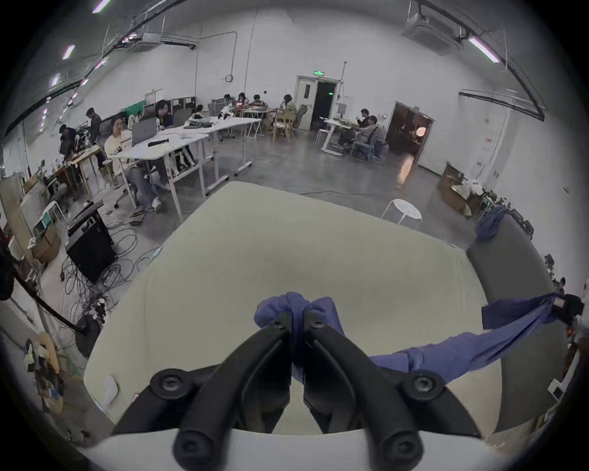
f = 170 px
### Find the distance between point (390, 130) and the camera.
The camera is 501 cm from point (390, 130).

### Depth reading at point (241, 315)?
I'd estimate 53 cm.

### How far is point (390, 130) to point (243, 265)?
My estimate is 697 cm.

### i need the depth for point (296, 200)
It's 108 cm away.

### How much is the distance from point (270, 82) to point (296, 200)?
645 cm

